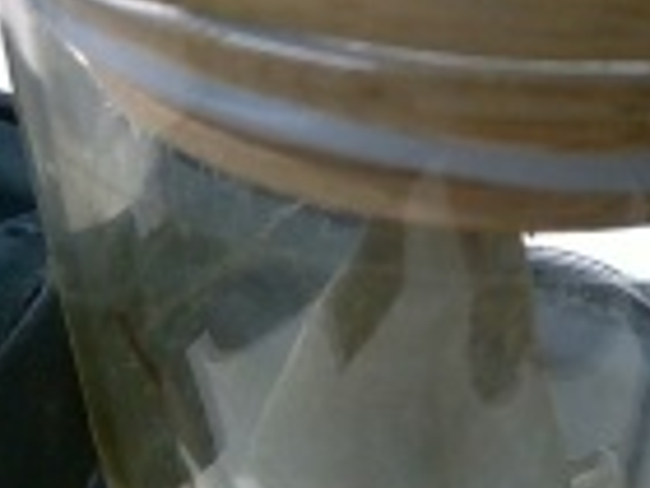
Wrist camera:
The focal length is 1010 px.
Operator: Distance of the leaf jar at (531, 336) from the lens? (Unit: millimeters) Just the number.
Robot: 48
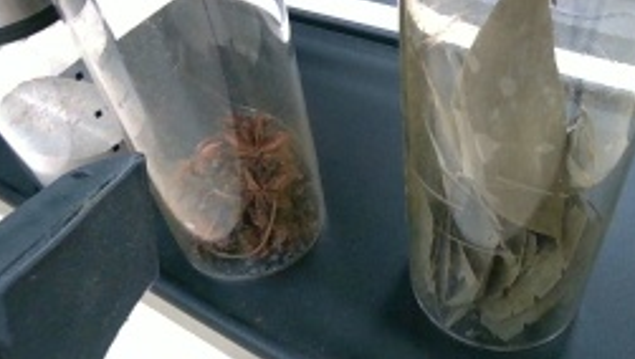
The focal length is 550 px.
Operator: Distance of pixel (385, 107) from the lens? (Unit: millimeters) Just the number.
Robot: 294
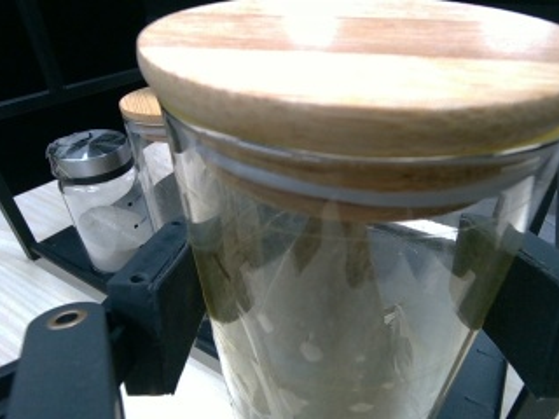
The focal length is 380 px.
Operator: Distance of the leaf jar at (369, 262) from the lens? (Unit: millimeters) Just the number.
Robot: 47
